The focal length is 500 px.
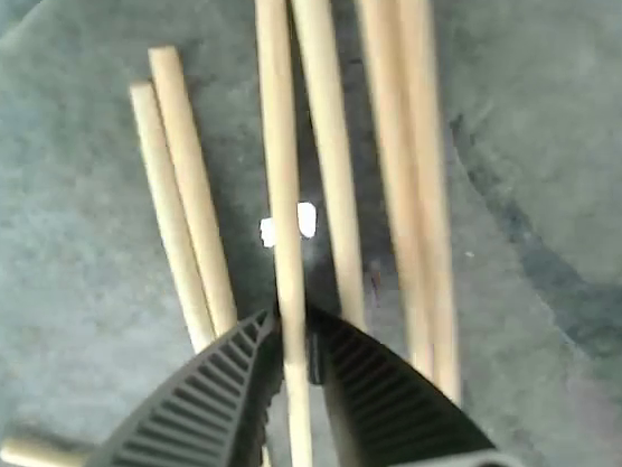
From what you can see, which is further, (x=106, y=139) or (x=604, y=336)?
(x=604, y=336)

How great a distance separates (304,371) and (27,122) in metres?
0.077

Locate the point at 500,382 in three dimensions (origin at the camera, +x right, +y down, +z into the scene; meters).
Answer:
(0.052, 0.041, 0.137)

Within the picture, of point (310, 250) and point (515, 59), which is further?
point (310, 250)

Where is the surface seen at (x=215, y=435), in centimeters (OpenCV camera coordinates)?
(-1.6, 3.3, 8.2)

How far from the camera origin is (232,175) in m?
0.097

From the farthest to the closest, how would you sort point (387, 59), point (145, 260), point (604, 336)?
1. point (604, 336)
2. point (145, 260)
3. point (387, 59)

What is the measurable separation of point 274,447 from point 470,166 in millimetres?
94

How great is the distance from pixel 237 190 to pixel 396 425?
5.2cm

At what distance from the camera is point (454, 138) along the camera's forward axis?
0.095m

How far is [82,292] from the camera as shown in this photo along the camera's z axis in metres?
0.112

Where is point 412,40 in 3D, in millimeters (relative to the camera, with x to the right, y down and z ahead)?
(17, -32, 85)

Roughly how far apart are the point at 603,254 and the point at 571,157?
0.029 metres

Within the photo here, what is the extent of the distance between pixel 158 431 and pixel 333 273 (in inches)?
1.94

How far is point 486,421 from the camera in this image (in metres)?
0.145

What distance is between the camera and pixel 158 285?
11.2 centimetres

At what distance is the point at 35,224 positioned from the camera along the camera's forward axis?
0.103 metres

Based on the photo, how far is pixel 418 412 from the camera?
8.6cm

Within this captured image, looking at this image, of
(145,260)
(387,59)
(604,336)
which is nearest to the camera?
(387,59)

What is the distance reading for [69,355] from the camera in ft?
0.397

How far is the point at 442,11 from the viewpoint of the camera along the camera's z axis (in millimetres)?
84

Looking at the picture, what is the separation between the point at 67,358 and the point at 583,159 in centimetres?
12.3
